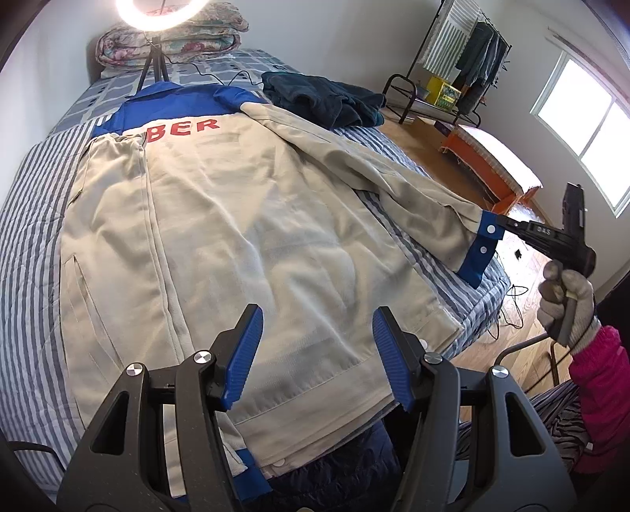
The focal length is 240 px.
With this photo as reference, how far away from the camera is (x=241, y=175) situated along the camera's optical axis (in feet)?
1.06

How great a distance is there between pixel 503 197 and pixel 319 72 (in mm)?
1707

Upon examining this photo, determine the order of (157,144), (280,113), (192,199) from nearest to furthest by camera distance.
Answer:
1. (192,199)
2. (157,144)
3. (280,113)

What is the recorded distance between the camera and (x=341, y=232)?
1.051 ft

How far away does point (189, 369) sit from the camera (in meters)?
0.07

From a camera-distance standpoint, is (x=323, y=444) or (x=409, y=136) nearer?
(x=323, y=444)

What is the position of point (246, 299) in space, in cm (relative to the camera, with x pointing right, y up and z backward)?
(-6.6, -4.8, -22.1)

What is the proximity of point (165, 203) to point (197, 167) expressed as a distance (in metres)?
0.09

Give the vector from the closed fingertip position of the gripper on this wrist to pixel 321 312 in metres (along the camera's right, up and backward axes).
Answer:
(0.006, -0.029, -0.110)

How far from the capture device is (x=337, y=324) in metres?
0.24

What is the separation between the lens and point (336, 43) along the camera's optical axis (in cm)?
139.8

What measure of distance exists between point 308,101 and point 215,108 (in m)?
0.21

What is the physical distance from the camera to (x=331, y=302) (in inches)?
9.90

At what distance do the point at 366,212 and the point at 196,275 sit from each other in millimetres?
249

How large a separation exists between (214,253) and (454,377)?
234 mm

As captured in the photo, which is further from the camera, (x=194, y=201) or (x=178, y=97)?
(x=178, y=97)

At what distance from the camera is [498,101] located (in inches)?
74.28

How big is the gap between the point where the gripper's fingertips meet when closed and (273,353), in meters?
0.10

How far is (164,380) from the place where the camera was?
0.06 meters

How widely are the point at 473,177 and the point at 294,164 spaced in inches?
67.37

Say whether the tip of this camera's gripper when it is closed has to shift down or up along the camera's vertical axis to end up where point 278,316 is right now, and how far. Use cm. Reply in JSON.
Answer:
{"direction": "down", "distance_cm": 2.9}

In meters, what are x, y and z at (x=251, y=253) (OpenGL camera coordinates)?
(-0.069, -0.004, -0.253)

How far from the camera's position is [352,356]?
0.22 metres

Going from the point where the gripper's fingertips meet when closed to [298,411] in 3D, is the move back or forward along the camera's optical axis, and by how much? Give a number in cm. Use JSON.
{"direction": "forward", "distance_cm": 4.2}

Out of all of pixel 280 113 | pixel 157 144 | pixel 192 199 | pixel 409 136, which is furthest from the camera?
pixel 409 136

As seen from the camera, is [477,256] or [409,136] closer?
[477,256]

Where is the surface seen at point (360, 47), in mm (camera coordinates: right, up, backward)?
(371, 1696, -1485)
